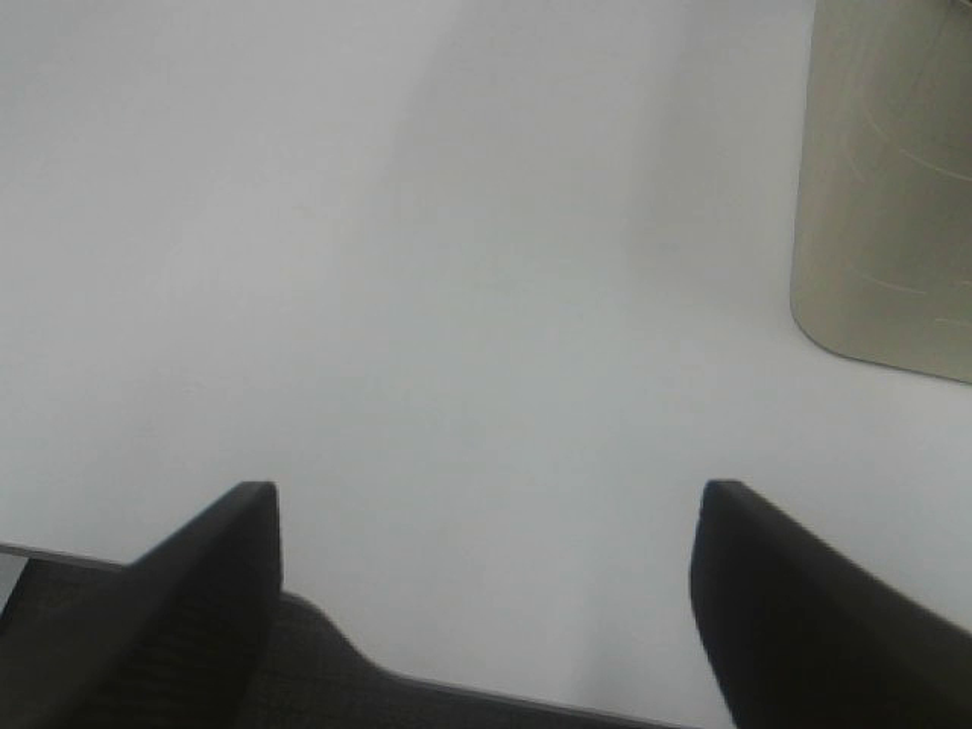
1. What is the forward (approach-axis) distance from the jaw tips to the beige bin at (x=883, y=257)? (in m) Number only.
0.212
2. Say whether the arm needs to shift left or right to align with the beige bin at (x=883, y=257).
right
